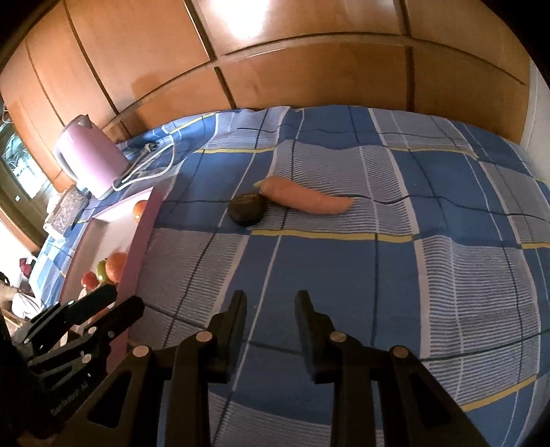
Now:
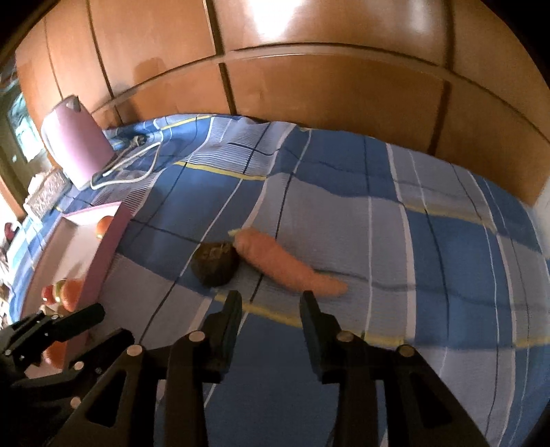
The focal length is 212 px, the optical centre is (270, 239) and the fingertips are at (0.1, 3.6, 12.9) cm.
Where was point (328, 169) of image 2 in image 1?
[323, 133]
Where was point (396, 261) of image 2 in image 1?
[390, 184]
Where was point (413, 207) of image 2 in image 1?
[397, 148]
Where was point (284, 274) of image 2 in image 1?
[304, 200]
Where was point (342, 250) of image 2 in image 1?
[345, 182]
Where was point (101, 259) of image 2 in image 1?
[142, 233]
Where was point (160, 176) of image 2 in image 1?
[182, 164]
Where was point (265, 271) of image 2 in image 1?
[289, 205]
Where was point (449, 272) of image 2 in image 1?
[436, 186]
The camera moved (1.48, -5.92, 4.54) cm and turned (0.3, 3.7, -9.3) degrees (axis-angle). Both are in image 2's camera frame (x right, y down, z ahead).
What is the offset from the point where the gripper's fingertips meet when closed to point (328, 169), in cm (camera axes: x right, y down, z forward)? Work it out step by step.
Match in image 1: (323, 133)
Lens distortion: too large to triangulate
Estimated depth ≈ 25.4 cm
Right of the camera ≈ 7.4 cm
Down from the camera ≈ -9.0 cm
From the fingertips = (right, down, depth) - fingertips = (7.4, -9.0, 25.4) - (0.1, 3.6, 12.9) = (7.3, -12.6, 12.5) cm
Between the fingers? no
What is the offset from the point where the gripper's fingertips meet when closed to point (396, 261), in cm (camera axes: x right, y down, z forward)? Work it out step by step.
Match in image 1: (390, 184)
Lens distortion: too large to triangulate
Estimated depth ≈ 16.5 cm
Right of the camera ≈ 11.3 cm
Down from the camera ≈ 1.9 cm
From the fingertips = (right, down, depth) - fingertips = (11.3, 1.9, 16.5) - (0.1, 3.6, 12.9) = (11.2, -1.7, 3.6) cm
Between the fingers? no
